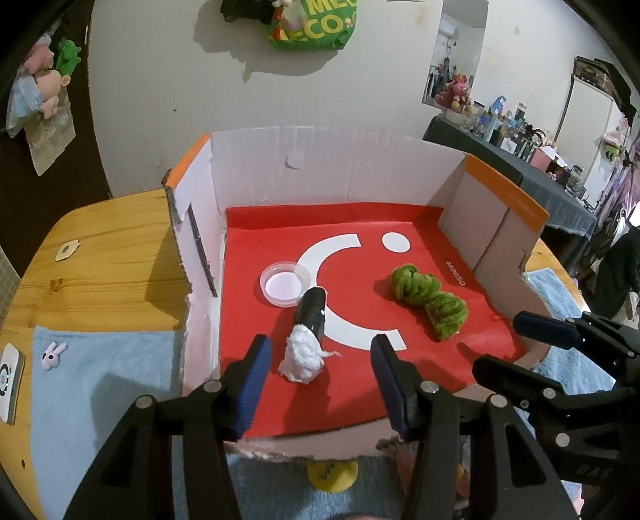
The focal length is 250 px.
Looking at this photo, what's the depth of point (235, 384)? No need to be exact. -> 79 mm
From this vantage point, how far off is point (164, 202)? No need to be exact. -> 291 mm
What's the z-distance of point (311, 77) from the camera? No need to be exact. -> 831 mm
Please verify whether the lens is less than 500 mm from point (458, 291). -> yes
Please identify which of point (197, 386) and point (363, 353) is nearest the camera. -> point (197, 386)
Point (311, 77) and point (458, 291): distance? No need to be exact. -> 1115 mm
Quick one: depth of point (357, 78)? No need to be exact. -> 852 mm
